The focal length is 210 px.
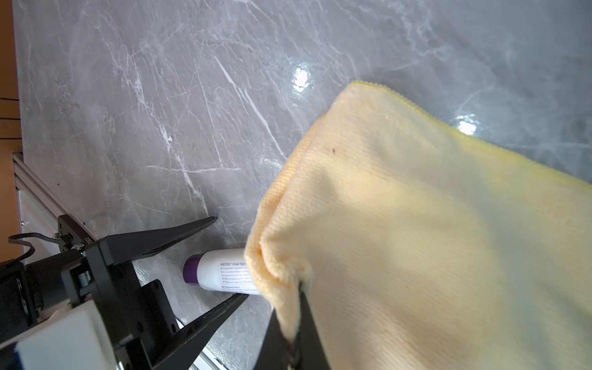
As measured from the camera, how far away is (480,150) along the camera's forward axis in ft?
0.369

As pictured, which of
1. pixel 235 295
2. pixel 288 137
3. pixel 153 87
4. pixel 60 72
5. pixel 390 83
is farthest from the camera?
pixel 60 72

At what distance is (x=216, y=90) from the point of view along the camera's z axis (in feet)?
0.607

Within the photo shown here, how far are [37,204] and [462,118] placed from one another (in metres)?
0.668

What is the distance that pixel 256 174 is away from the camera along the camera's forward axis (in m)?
0.181

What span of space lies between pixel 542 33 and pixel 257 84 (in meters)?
0.162

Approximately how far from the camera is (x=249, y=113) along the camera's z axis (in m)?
0.175

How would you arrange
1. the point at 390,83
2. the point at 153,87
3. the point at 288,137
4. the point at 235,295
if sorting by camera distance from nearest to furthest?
the point at 390,83 → the point at 288,137 → the point at 235,295 → the point at 153,87

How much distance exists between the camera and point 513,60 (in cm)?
10.8

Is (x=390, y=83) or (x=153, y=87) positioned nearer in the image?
(x=390, y=83)

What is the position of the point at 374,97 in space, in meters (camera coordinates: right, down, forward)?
(0.044, -0.046, 0.120)

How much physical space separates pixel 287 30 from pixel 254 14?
31 millimetres

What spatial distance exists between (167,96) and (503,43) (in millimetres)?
255

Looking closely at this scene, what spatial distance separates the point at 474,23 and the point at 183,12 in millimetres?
217

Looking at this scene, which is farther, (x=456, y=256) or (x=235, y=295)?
(x=235, y=295)

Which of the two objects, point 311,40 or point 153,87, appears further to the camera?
point 153,87

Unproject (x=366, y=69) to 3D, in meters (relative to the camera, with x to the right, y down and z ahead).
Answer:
(0.044, -0.068, 0.135)

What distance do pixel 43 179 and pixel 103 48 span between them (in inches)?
11.81

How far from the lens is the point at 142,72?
221mm

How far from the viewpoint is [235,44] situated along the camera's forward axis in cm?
17.0

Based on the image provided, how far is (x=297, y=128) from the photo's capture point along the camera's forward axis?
0.525 ft

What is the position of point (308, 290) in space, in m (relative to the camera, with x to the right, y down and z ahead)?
(0.005, 0.042, 0.093)

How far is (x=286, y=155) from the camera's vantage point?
0.167 m
